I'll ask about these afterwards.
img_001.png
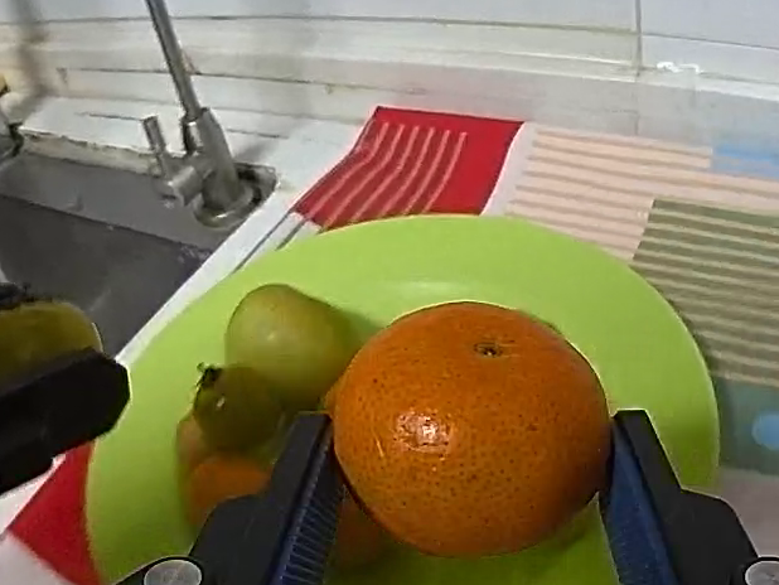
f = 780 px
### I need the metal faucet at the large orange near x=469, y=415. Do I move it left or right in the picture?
right

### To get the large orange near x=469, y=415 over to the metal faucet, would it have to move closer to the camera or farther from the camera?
farther

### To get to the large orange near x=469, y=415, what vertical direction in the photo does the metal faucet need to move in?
down

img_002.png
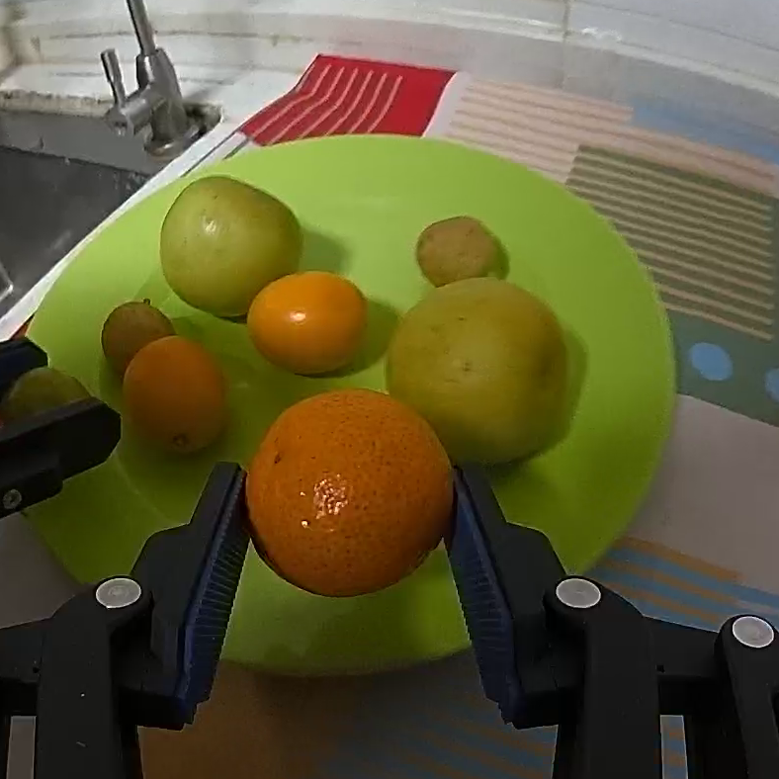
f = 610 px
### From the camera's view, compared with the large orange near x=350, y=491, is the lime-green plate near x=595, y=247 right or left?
right

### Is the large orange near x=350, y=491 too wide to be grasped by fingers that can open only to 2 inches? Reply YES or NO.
NO

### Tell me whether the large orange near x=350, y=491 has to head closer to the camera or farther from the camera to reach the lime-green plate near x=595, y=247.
farther

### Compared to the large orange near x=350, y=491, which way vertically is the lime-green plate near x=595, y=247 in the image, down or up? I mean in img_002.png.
up

